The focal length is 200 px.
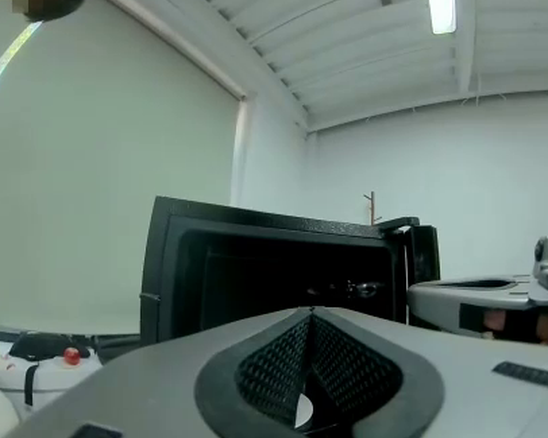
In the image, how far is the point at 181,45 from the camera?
1320 mm

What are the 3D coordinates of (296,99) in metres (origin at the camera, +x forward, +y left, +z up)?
(2.377, -0.245, 1.553)

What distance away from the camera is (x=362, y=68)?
5.709ft

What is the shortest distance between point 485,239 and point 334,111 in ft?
7.724

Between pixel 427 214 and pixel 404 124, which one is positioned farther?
pixel 404 124

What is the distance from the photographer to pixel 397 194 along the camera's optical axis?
182.2cm

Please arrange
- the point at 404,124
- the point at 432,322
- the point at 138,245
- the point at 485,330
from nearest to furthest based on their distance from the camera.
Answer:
the point at 485,330, the point at 432,322, the point at 138,245, the point at 404,124

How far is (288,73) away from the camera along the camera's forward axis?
6.543 ft

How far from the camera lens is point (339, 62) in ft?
5.715

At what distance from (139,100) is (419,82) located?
2.734 metres

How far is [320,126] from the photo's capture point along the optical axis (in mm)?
2560

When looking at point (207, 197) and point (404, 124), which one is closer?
point (207, 197)

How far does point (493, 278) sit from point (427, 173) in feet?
6.974

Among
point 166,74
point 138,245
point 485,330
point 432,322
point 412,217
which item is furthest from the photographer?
point 166,74

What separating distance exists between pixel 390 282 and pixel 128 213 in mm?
1345

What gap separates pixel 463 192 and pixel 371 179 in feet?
3.166

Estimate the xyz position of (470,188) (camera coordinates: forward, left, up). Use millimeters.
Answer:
(1373, -1842, 291)

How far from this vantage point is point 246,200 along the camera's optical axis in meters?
1.686

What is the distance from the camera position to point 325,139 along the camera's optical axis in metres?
2.585

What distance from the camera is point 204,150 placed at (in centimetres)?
158.8

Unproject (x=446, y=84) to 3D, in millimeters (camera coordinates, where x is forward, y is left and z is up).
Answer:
(1530, -1898, 1571)

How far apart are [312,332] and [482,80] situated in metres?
2.929

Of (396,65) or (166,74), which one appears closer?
(166,74)
